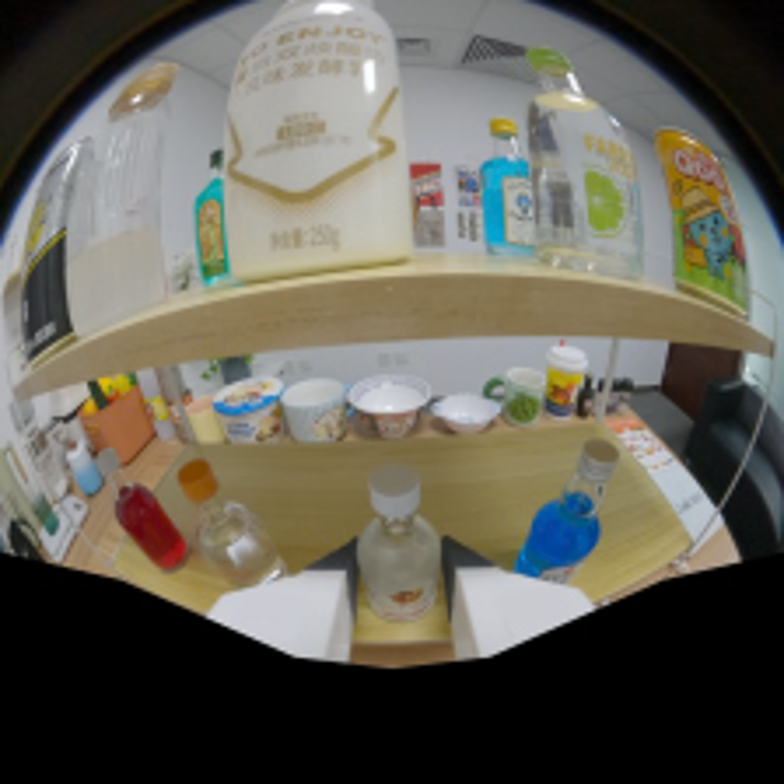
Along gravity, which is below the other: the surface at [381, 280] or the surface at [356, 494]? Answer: the surface at [356, 494]
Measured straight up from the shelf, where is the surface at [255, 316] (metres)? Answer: about 0.166 metres
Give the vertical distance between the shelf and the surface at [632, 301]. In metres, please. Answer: about 0.167 metres
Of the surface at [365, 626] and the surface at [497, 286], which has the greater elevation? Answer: the surface at [497, 286]
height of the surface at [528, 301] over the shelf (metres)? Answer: about 0.165 metres
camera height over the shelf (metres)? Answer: about 0.173 metres
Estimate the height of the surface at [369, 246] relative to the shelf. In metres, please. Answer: about 0.175 metres
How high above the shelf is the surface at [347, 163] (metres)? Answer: about 0.195 metres
